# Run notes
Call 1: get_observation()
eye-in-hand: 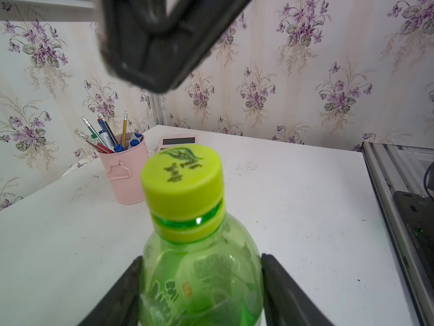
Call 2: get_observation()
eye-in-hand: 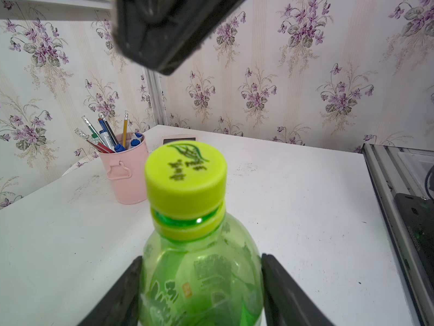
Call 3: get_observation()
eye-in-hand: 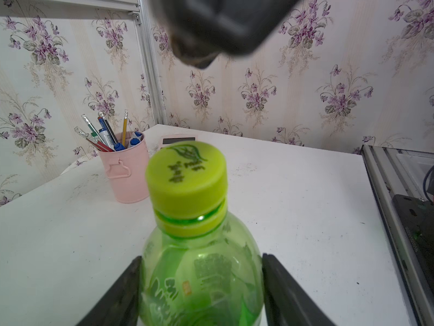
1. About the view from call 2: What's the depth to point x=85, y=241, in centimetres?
30.2 centimeters
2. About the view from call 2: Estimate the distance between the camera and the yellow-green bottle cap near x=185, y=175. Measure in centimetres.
6.4 centimeters
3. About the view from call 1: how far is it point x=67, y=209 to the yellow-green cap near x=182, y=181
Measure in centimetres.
44.1 centimeters
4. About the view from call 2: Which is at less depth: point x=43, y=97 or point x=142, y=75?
point x=43, y=97
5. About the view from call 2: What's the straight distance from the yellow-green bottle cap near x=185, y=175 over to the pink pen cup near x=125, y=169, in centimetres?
31.4 centimeters
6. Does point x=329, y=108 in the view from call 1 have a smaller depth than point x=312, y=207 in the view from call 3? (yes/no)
no
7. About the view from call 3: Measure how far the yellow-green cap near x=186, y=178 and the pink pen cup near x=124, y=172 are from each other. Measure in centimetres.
32.0 centimeters
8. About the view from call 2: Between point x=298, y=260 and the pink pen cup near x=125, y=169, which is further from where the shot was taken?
the pink pen cup near x=125, y=169
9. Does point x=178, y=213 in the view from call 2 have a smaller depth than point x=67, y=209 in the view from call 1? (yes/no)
yes
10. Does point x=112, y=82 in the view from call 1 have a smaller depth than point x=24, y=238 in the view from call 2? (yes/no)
no
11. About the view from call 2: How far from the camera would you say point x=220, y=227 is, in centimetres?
8.1 centimeters
